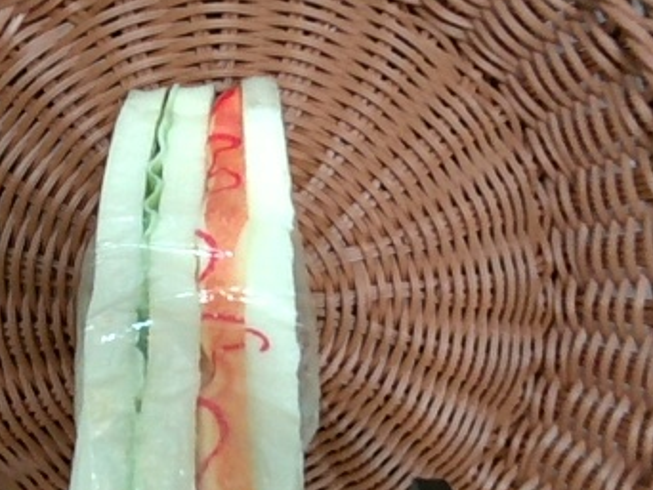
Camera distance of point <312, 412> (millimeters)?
176 mm.

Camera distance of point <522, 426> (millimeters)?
266 mm.

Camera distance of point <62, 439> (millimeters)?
244 mm.

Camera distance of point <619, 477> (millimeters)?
238 mm.

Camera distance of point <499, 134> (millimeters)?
253 mm.

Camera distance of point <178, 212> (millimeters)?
185 mm.

